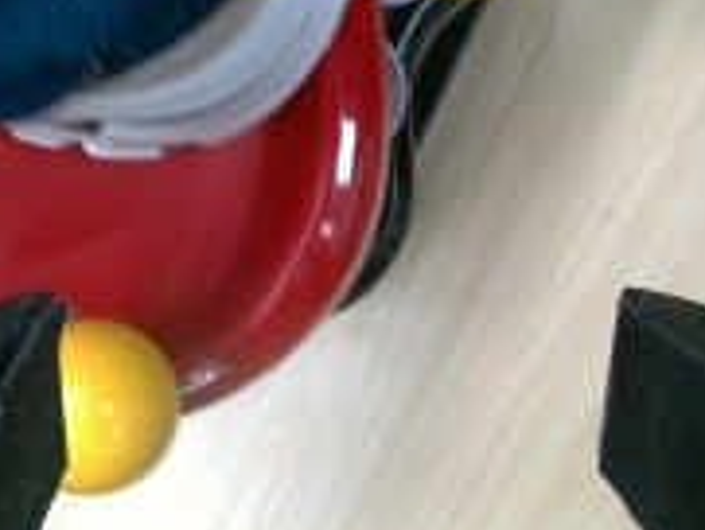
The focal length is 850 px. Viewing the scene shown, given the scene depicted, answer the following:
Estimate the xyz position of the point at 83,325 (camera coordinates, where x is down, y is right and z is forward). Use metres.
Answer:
(0.011, -0.049, 0.148)

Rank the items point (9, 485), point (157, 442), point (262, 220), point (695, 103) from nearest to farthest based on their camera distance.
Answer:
point (9, 485), point (157, 442), point (262, 220), point (695, 103)

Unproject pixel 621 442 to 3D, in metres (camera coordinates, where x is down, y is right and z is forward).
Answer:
(0.021, 0.031, 0.101)

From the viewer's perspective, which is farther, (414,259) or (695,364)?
(414,259)

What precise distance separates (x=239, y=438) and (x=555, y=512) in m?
0.181

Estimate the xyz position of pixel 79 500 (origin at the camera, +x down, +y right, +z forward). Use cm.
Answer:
(14.5, -16.8, 50.0)

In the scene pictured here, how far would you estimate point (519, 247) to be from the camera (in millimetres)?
474

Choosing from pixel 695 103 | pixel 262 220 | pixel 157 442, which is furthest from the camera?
pixel 695 103

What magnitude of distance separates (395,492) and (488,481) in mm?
52

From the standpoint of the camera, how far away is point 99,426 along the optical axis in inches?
5.47

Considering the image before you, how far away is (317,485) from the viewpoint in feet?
1.599

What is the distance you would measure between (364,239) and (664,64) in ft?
1.145

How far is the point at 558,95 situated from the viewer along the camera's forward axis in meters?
0.470

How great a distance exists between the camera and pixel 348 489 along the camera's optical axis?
1.596 ft

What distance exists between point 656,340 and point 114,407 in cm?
8.8

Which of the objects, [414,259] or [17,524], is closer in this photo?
[17,524]

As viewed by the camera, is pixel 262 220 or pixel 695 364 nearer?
pixel 695 364

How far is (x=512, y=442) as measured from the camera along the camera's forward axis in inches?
18.86

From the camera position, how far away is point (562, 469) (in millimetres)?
478

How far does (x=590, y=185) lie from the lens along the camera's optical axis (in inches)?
18.52

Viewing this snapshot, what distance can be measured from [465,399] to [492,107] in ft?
0.528

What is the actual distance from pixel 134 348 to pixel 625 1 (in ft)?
1.295

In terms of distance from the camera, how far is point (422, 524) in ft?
1.591
